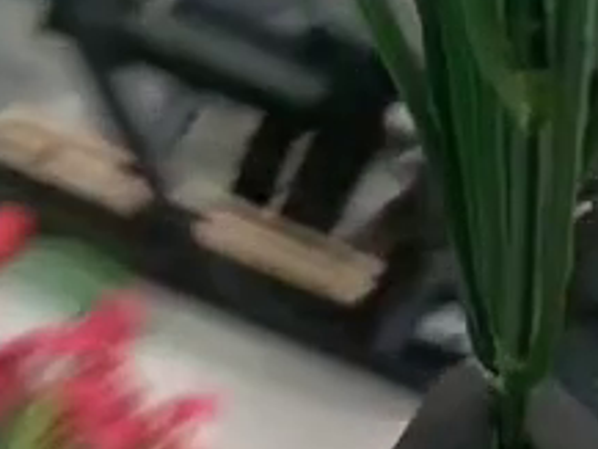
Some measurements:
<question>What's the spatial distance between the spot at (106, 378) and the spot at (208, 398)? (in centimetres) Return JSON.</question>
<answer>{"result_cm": 9.5}</answer>
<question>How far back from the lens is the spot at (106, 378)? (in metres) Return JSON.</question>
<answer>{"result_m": 0.476}</answer>
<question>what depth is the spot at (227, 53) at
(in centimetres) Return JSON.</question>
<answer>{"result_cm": 93.7}</answer>
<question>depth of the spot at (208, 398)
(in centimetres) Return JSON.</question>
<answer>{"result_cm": 55.5}</answer>
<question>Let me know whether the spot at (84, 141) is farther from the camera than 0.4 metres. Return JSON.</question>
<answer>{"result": true}</answer>
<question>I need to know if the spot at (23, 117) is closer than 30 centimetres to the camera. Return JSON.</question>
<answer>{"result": false}</answer>
